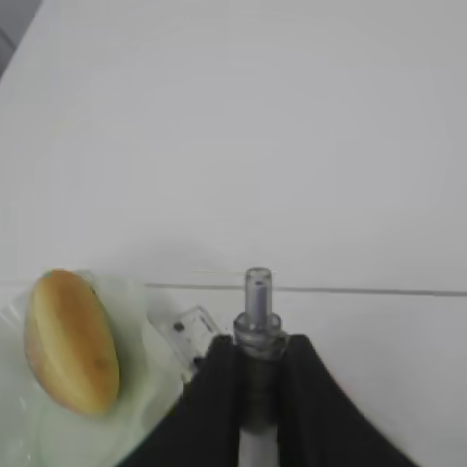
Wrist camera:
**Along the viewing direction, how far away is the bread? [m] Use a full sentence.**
The distance between the camera and the bread comes out to 0.406 metres.

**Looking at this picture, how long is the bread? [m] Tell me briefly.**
Physically, the bread is about 0.116 metres in length.

